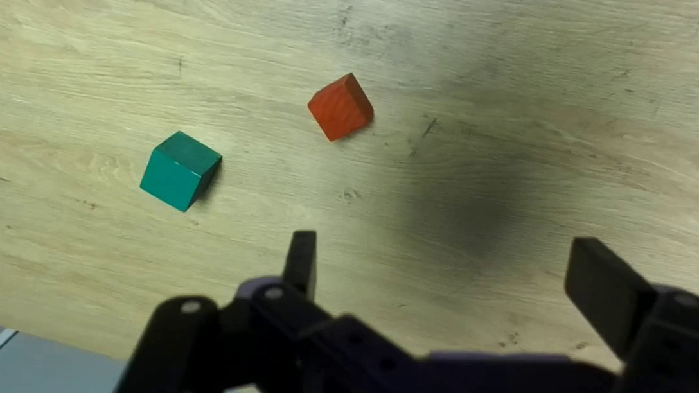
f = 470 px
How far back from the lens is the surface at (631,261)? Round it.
Roughly 46 centimeters
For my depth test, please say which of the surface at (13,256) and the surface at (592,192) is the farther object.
The surface at (13,256)
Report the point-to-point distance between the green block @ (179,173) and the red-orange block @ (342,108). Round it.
Roughly 17 centimeters
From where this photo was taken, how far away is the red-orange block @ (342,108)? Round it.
Roughly 40 centimeters
